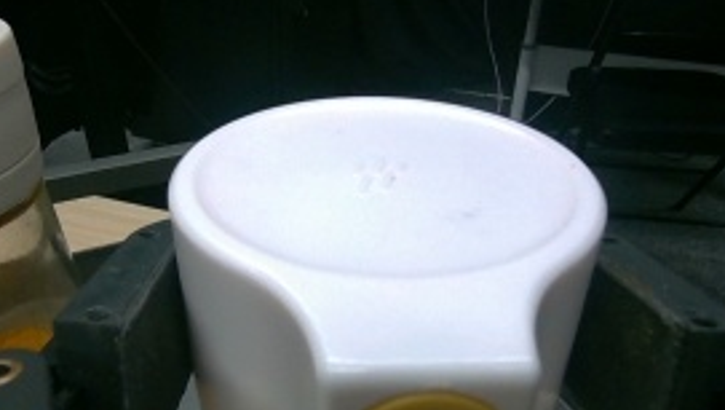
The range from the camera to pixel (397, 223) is 7.2 centimetres.
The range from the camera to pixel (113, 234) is 53.6 centimetres.
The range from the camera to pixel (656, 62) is 178.5 centimetres.
